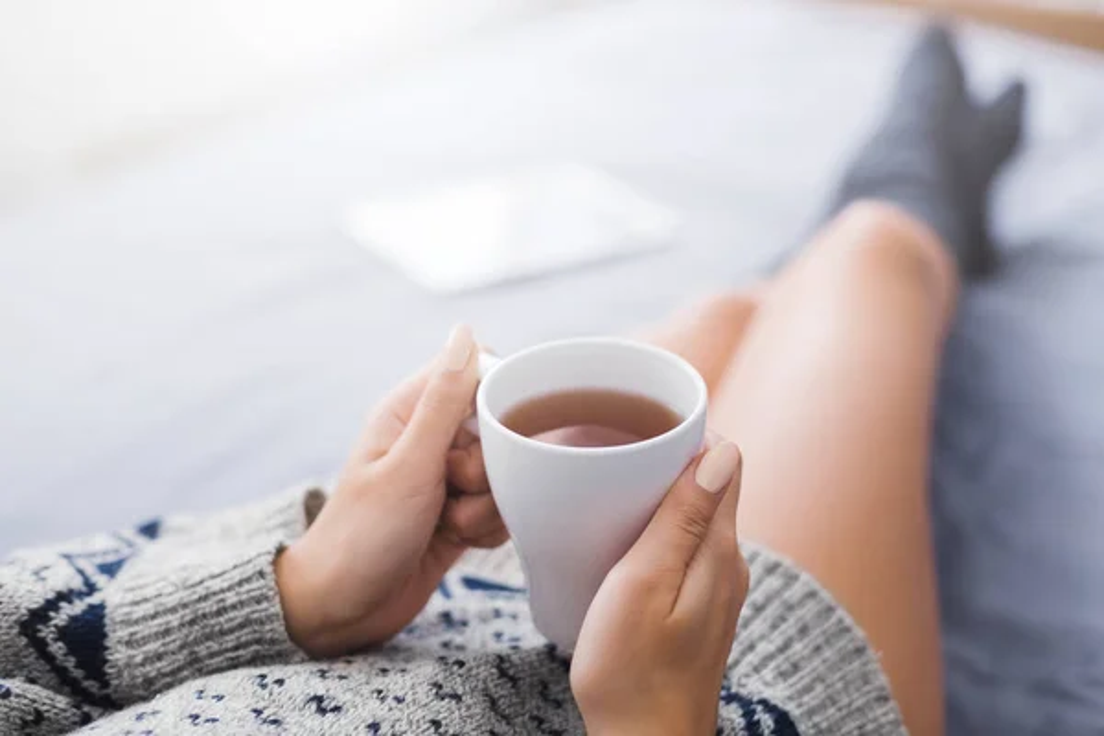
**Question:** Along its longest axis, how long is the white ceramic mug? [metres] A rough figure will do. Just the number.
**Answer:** 0.11

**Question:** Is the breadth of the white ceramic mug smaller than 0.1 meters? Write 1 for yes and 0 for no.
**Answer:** 1

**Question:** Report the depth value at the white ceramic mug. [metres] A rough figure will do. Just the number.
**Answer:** 0.57

